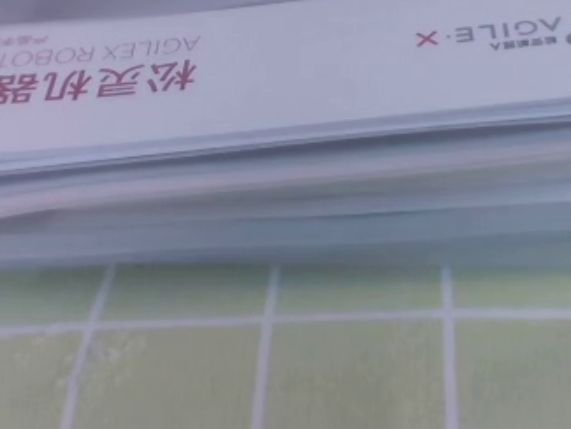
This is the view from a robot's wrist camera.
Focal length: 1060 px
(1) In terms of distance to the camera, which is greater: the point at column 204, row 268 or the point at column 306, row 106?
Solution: The point at column 204, row 268
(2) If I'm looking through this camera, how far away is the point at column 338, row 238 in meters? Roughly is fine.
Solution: Around 0.28 metres
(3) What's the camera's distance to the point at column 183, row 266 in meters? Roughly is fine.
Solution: Around 0.30 metres
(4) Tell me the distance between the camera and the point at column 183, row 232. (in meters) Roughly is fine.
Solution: Around 0.28 metres
